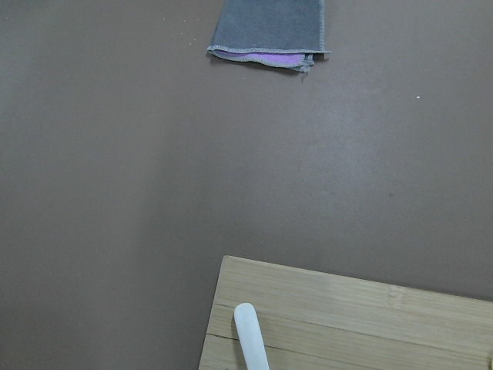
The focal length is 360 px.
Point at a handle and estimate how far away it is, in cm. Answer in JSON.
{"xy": [245, 315], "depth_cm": 27.0}
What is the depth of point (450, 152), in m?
0.35
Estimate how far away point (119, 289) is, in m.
0.31
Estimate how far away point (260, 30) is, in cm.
42.0
